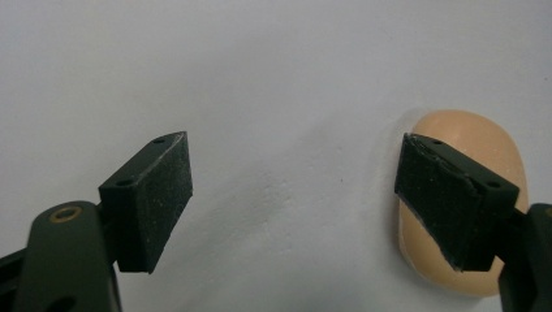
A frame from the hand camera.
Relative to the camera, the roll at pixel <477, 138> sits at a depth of 6 in.
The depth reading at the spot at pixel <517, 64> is 8 in.
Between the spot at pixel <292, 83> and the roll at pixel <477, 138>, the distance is 4 in.
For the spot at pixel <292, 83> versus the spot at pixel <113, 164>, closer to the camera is the spot at pixel <113, 164>.
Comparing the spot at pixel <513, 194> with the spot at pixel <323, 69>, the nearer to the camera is the spot at pixel <513, 194>.
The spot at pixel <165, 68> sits 7 in from the camera.
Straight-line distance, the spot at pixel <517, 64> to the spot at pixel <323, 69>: 5 in.
